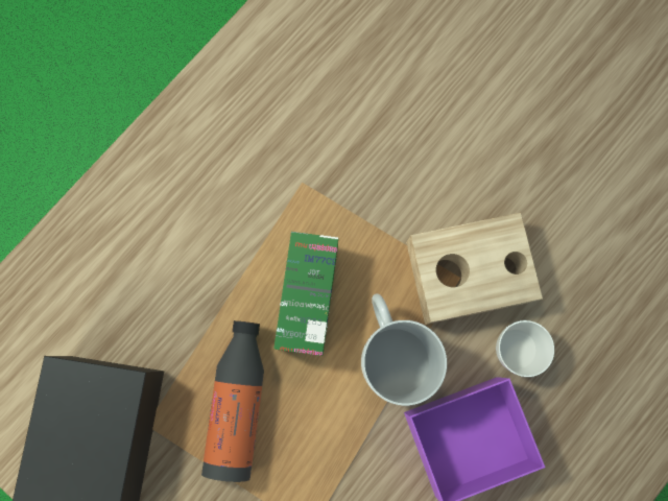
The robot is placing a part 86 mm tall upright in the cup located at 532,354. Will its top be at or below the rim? no
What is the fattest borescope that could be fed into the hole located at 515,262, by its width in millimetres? approximately 26 mm
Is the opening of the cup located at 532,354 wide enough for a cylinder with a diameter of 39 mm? yes
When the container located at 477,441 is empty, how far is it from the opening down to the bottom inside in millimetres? approximately 57 mm
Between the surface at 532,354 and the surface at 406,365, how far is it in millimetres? approximately 148 mm
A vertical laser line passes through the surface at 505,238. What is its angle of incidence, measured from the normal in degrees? approximately 0°
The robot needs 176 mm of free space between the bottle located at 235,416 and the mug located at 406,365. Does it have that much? no
